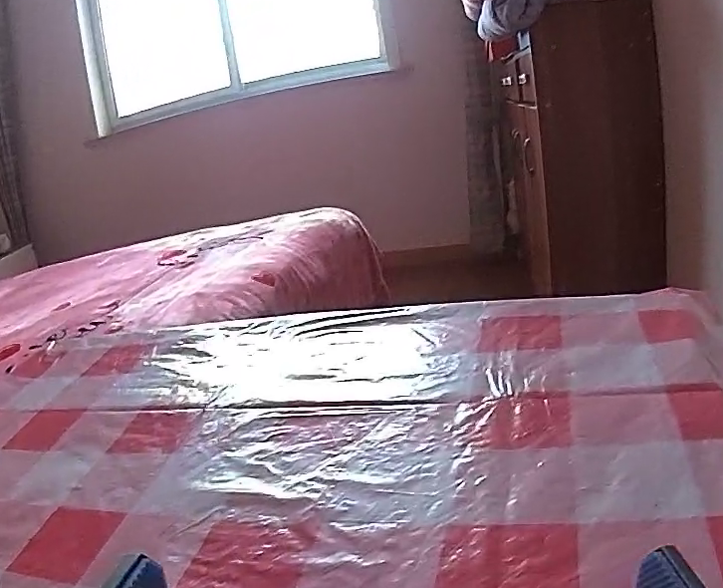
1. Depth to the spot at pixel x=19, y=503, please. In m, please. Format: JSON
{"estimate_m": 0.321}
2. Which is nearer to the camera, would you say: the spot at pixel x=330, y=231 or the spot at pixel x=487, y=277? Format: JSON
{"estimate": "spot at pixel x=330, y=231"}
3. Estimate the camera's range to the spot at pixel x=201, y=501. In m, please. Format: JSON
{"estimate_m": 0.295}
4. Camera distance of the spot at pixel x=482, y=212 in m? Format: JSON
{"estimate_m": 2.481}
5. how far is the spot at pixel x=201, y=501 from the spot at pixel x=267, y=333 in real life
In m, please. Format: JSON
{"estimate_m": 0.211}
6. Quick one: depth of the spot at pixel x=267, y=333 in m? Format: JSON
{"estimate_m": 0.493}
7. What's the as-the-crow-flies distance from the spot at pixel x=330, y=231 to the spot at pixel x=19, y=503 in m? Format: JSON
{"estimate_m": 1.197}
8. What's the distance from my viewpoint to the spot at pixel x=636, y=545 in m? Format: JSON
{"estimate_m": 0.210}
